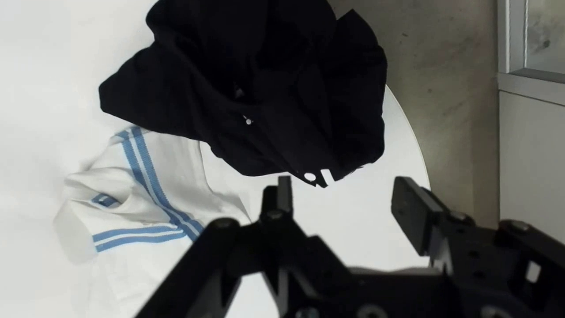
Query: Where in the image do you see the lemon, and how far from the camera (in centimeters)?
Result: Lemon not visible
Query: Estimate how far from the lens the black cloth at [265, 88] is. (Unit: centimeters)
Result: 30.0 cm
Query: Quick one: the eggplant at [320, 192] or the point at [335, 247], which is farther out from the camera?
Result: Not in this picture
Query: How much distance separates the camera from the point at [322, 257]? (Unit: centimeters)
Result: 9.4 cm
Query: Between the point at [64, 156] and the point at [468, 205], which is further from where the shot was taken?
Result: The point at [468, 205]
